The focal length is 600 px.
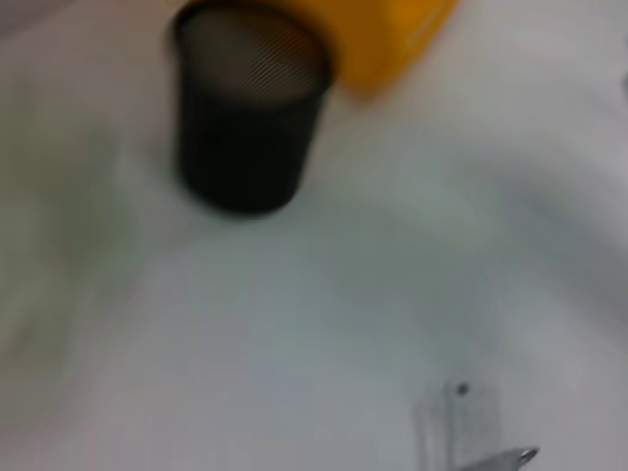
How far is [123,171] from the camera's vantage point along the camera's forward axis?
13.87 inches

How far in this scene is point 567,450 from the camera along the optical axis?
33.0 cm

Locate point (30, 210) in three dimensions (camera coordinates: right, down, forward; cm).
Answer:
(-14.9, -1.5, 32.6)

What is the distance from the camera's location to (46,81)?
371 mm

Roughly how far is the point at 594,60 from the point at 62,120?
426mm

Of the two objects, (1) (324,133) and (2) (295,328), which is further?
(1) (324,133)

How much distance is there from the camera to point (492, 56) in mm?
485

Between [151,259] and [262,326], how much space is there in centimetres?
7.1

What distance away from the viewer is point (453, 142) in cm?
42.7

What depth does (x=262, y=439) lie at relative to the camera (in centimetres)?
29.5

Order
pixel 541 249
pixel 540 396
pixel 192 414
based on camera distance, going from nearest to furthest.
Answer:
1. pixel 192 414
2. pixel 540 396
3. pixel 541 249

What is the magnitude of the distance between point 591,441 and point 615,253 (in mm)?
136

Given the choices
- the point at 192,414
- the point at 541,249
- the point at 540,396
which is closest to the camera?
the point at 192,414

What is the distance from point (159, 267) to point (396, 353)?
140 mm

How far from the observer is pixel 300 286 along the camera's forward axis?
1.121 feet

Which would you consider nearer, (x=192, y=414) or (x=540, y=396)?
(x=192, y=414)

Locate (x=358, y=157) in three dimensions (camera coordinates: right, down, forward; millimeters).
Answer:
(35, -54, 400)

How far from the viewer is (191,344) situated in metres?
0.31

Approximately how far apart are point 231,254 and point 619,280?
25.7cm

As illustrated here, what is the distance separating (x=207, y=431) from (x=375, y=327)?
0.11 meters

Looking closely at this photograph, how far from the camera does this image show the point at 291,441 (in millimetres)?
298

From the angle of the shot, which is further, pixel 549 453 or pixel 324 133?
pixel 324 133

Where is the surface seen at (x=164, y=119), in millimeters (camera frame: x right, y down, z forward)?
(-90, -75, 379)
